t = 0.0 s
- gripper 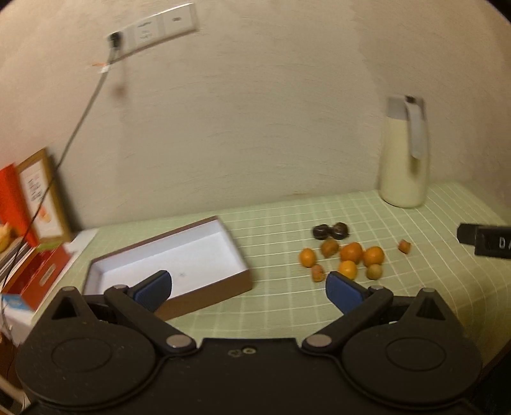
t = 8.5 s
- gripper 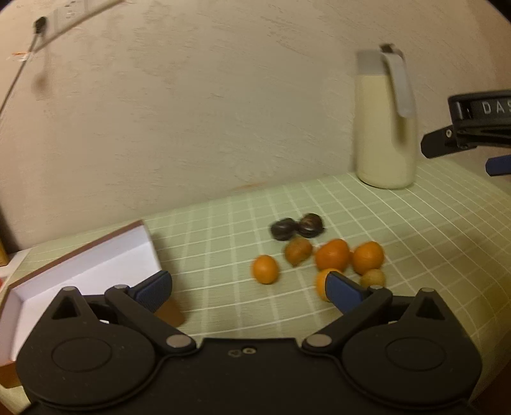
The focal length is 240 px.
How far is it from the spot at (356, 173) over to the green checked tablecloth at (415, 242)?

0.254m

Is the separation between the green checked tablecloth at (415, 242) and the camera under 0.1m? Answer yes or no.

no

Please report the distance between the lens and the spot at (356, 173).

It's 0.483m away.

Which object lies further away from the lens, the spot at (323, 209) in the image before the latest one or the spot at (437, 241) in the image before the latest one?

The spot at (323, 209) in the image before the latest one is the farther one.

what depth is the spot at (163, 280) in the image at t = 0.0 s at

About 0.122m.

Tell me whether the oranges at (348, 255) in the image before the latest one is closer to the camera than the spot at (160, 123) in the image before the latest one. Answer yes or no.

yes

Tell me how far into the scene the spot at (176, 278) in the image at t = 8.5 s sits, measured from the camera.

Close to 0.297m.

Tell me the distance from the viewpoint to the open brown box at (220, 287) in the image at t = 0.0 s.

Looks like 0.358m.

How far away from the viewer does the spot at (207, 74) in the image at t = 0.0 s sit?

0.496m.

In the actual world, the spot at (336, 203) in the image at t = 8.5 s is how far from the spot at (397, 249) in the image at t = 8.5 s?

Looks like 0.148m.

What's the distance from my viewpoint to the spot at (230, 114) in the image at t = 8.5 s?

It's about 0.433m away.

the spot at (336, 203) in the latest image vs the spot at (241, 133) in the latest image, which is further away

The farther one is the spot at (241, 133) in the latest image.

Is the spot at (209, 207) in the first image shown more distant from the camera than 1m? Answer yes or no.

no

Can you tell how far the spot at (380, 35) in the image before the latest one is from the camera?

Its depth is about 0.407m.

